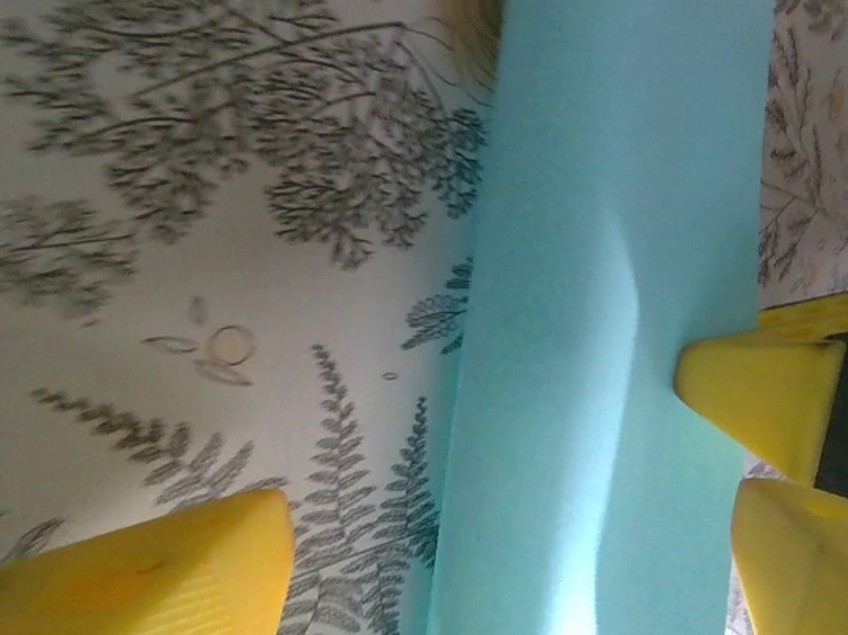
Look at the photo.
Projected onto the approach axis, the distance from the fingertips to the light-blue paper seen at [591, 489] comes to four centimetres.
From the hand's current position, the light-blue paper is to the right.
